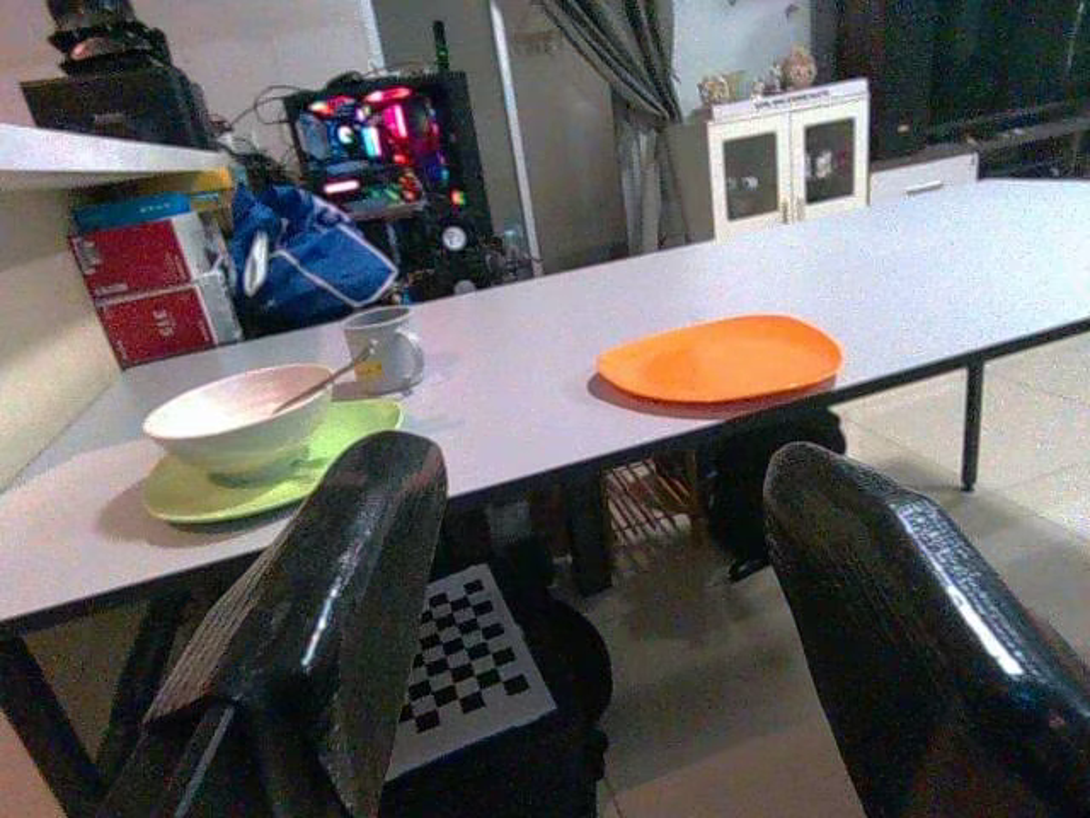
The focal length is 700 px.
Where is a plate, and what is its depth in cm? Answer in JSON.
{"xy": [751, 357], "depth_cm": 63.9}
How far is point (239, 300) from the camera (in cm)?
113.0
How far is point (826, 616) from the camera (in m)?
0.085
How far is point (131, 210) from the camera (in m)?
1.037
